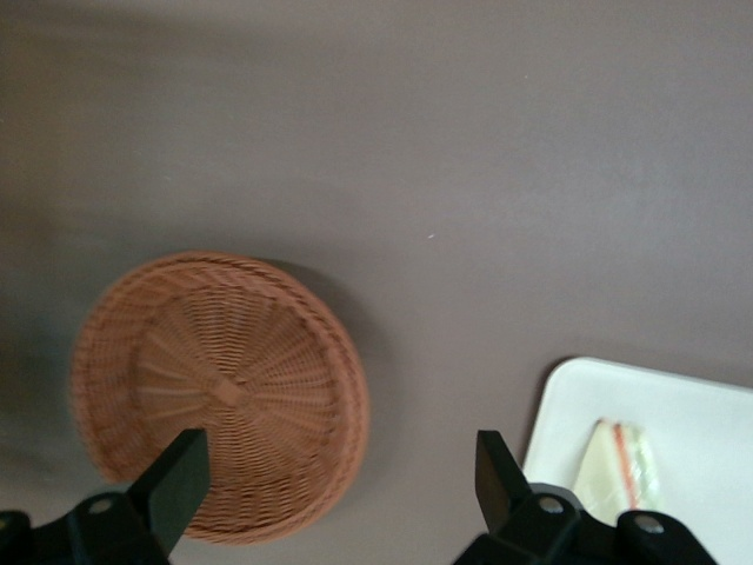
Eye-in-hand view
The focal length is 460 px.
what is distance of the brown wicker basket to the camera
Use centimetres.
45.9 centimeters
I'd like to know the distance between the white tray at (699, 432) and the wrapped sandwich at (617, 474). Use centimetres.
8.9 centimeters
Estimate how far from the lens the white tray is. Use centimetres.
44.4 centimeters
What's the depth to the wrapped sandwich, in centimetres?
45.6 centimeters
